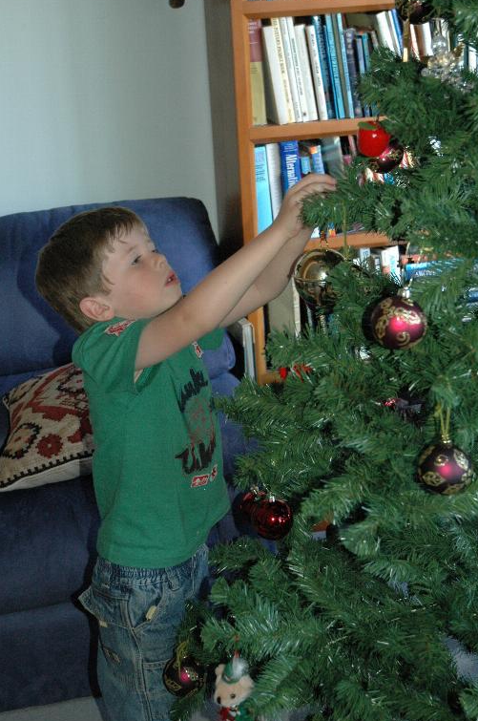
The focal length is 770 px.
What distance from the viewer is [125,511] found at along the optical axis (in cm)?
115

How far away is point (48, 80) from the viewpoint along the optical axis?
7.74ft

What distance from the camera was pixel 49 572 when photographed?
1.57m

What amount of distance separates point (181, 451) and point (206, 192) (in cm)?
157

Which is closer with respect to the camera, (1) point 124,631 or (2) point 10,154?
(1) point 124,631

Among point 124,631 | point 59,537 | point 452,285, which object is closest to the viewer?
point 452,285

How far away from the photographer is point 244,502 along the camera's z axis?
109 centimetres

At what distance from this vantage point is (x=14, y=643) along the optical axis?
1.61 m

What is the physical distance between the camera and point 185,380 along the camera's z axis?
118 cm

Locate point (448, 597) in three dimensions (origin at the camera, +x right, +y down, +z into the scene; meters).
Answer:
(0.25, 0.29, 0.94)

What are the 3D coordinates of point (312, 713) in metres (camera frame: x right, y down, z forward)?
(0.09, 0.43, 0.94)

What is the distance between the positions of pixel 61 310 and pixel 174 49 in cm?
150

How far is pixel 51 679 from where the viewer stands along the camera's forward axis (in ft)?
5.45

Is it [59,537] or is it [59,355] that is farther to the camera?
[59,355]

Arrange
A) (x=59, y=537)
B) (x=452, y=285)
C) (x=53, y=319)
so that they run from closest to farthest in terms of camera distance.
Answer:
(x=452, y=285), (x=59, y=537), (x=53, y=319)

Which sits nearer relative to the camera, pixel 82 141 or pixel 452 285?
pixel 452 285

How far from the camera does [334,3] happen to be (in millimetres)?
1947

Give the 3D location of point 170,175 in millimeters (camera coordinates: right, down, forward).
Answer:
(-224, -605, 2518)

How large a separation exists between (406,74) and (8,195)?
1.89 meters

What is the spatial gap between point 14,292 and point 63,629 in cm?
91

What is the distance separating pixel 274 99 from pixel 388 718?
165cm

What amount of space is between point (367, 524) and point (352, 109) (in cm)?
161

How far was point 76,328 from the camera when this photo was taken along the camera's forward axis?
1.21 m
